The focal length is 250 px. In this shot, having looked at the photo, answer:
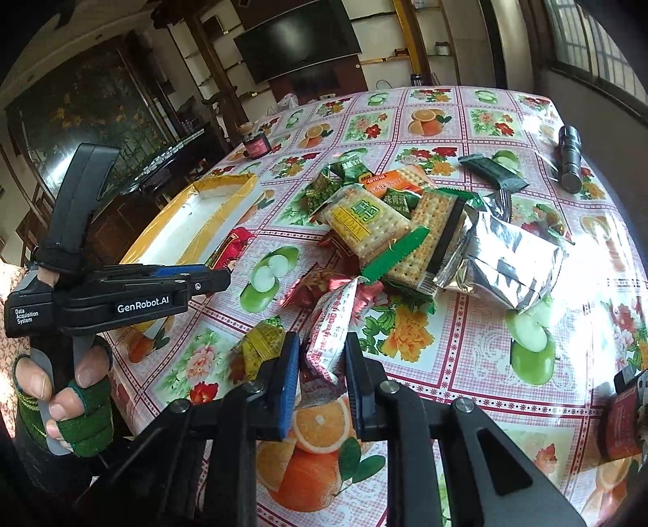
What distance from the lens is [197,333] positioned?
23.0cm

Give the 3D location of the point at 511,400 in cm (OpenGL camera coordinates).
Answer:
(12.0, -8.0, -10.8)

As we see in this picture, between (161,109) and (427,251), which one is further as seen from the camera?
(161,109)

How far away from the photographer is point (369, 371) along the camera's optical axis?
89 mm

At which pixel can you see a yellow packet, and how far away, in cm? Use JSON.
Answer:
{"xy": [259, 344], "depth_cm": 16.5}

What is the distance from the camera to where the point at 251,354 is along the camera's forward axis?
0.160 metres

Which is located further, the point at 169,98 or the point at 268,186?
the point at 169,98

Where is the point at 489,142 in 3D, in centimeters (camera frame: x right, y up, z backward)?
(25.8, 20.1, -27.8)

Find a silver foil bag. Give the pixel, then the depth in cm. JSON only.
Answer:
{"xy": [506, 259], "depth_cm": 13.7}

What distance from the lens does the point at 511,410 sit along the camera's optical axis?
104 millimetres

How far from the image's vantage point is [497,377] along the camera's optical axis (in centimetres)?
12.2

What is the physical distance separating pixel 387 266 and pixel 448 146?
0.276 m

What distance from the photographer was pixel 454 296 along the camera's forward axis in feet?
0.565

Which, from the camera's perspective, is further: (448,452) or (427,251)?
(427,251)

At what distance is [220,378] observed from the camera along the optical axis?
7.39 inches

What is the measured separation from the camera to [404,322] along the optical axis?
0.571 feet

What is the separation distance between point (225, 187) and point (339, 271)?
31.3cm

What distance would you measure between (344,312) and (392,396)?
1.93 inches

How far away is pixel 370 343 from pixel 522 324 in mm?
117
